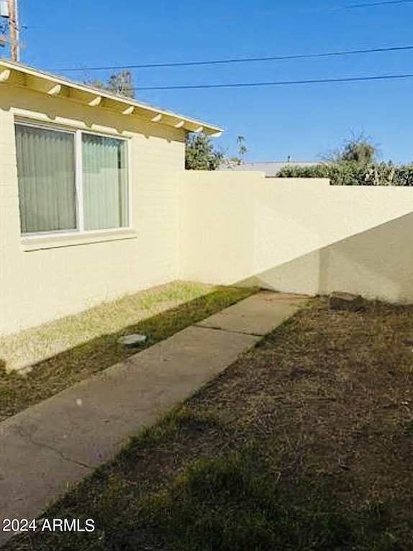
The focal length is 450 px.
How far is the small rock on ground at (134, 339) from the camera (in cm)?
487.1
